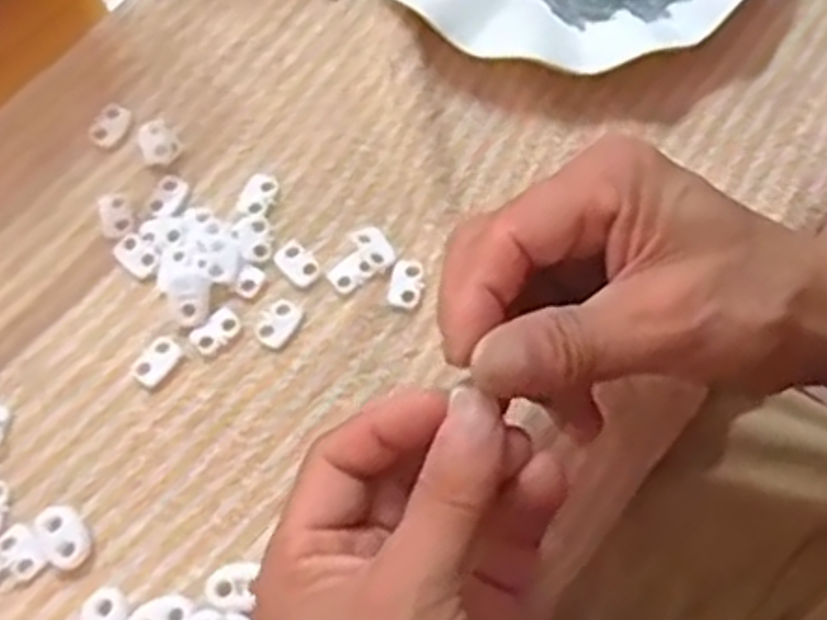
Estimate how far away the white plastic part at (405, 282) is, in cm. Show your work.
Endpoints: (405, 259), (405, 311)
Actual size ≈ 2.0 cm
Size in pixels = 311 − 259 = 52 px
Focal length ≈ 1060 px
Depth = focal length × actual size / size in pixels = 1060 × 2.0 / 52 = 40.8 cm
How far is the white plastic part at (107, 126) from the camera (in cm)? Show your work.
Endpoints: (125, 107), (96, 145)
Actual size ≈ 2.0 cm
Size in pixels = √((125 − 96)² + (145 − 107)²) = 48 px
Depth = focal length × actual size / size in pixels = 1060 × 2.0 / 48 = 44.2 cm
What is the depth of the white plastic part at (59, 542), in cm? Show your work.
Endpoints: (50, 506), (78, 568)
Actual size ≈ 2.3 cm
Size in pixels = √((78 − 50)² + (568 − 506)²) = 68 px
Depth = focal length × actual size / size in pixels = 1060 × 2.3 / 68 = 35.9 cm
